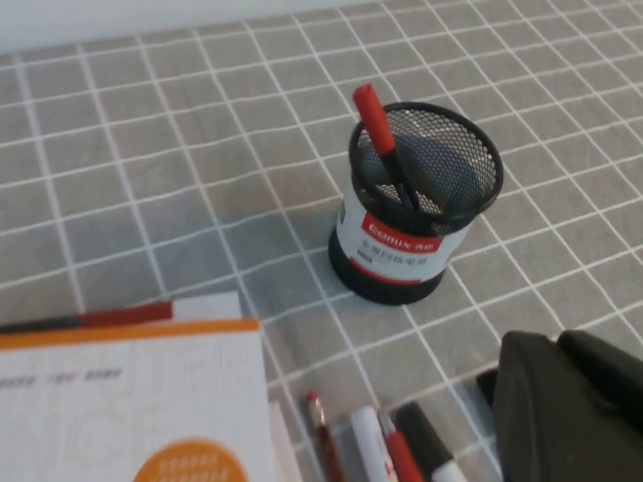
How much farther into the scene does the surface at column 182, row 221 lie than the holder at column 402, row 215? The range offset of the surface at column 182, row 221 beyond the holder at column 402, row 215 is 3.5 inches.
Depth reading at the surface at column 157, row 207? The z-distance from the camera to the surface at column 157, row 207 is 16.9 inches.
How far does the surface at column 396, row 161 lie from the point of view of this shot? The surface at column 396, row 161 lies at roughly 14.0 inches from the camera.
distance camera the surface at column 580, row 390 Along the camera's viewing axis, the surface at column 580, row 390 is 3.6 inches out.
